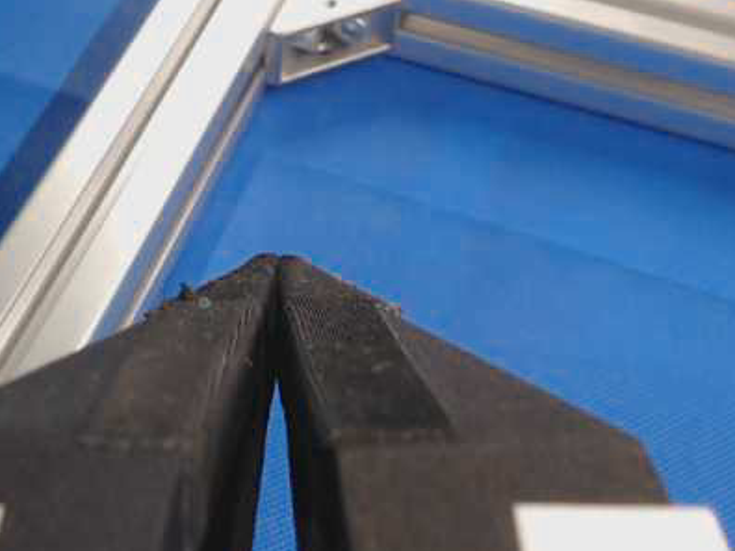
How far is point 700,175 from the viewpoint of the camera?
1.047 feet

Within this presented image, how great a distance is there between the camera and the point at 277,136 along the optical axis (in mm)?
309

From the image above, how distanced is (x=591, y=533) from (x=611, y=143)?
0.856 ft

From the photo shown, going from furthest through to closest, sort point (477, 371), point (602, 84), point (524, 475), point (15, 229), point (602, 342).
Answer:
point (602, 84) > point (602, 342) > point (15, 229) > point (477, 371) > point (524, 475)

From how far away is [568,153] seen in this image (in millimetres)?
318

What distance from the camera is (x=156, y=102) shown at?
0.930 feet

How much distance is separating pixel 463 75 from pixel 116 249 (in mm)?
129

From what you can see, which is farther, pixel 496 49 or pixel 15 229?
pixel 496 49

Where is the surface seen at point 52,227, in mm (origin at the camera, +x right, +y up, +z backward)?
(-66, 10, -245)

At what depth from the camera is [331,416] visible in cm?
8.9

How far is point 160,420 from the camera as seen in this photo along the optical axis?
3.38 inches

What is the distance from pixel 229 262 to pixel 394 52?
8.9cm

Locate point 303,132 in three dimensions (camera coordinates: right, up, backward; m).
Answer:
(-0.017, 0.038, -0.310)

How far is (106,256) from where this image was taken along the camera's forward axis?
0.242 m

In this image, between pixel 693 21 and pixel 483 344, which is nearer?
pixel 483 344

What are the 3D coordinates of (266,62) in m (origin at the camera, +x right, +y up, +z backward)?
(-0.027, 0.056, -0.309)

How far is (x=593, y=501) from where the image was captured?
75 mm

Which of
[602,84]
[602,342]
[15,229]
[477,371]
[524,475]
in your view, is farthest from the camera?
[602,84]

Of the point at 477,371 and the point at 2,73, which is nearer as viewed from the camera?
the point at 477,371

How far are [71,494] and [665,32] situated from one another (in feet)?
0.901

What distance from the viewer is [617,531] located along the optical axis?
0.236 feet

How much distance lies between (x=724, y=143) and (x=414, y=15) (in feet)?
0.298

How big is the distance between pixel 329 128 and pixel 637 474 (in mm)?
242
